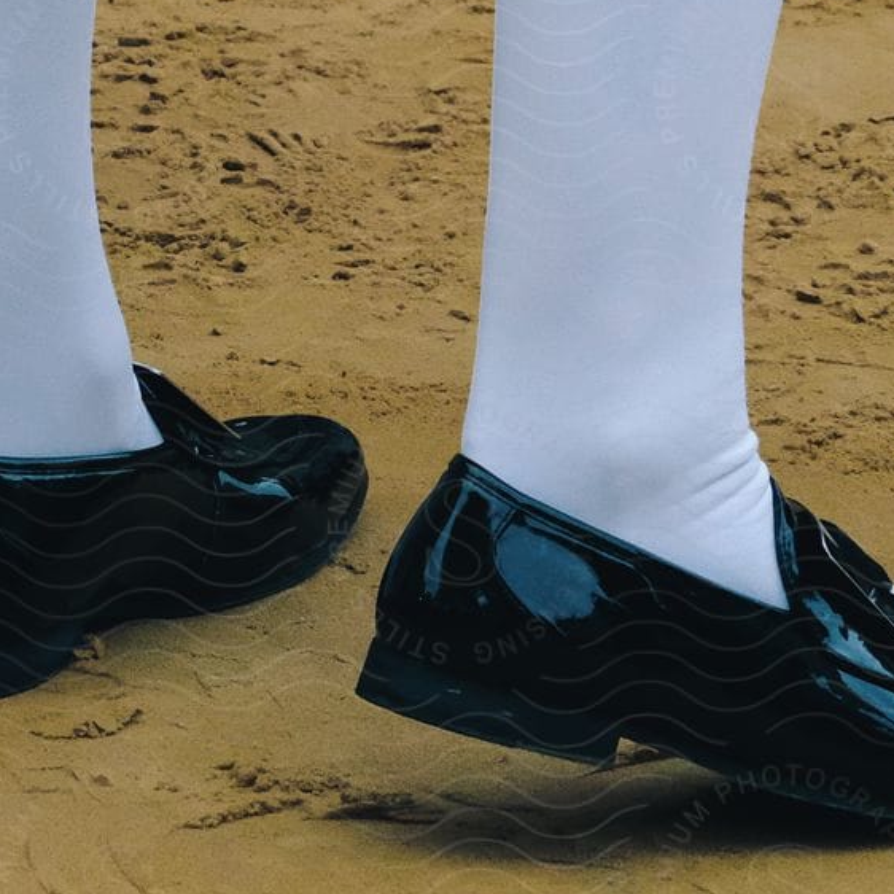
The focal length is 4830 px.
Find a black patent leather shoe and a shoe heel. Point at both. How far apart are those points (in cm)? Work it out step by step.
Black patent leather shoe: pixel (724, 668), depth ~ 163.2 cm
Shoe heel: pixel (478, 710), depth ~ 163.7 cm
Gap across the image ~ 8.4 cm
Depth gap = 163.7 - 163.2 = 0.5 cm
Straight-line distance = sqrt(gap across the image**2 + depth gap**2) = sqrt(8.4**2 + 0.5**2) = 8.4 cm
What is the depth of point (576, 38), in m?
1.586
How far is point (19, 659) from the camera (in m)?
1.762
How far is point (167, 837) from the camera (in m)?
1.672
